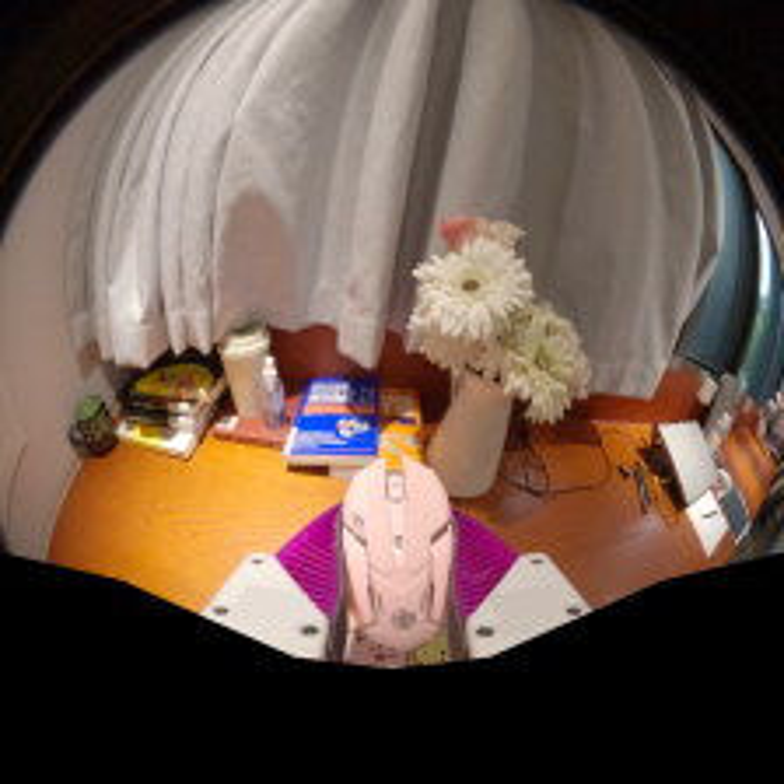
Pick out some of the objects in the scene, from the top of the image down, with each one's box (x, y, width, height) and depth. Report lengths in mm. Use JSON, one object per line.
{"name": "pink flower", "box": [441, 217, 35, 31], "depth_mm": 296}
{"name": "white flower", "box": [476, 217, 49, 31], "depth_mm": 292}
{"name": "white flower", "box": [410, 238, 122, 105], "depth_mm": 269}
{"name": "white flower", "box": [500, 304, 92, 120], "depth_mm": 301}
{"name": "white paper cup", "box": [220, 326, 50, 94], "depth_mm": 430}
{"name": "white flower", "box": [420, 329, 63, 42], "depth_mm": 328}
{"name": "white flower", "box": [469, 340, 35, 42], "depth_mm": 297}
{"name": "clear plastic bottle", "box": [262, 354, 25, 76], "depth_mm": 452}
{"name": "white vase", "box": [427, 371, 84, 126], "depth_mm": 431}
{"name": "blue book", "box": [284, 374, 98, 92], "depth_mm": 506}
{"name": "orange book", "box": [378, 388, 46, 81], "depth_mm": 574}
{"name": "orange book", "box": [210, 392, 91, 60], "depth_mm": 495}
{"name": "black cable", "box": [500, 424, 112, 73], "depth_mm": 556}

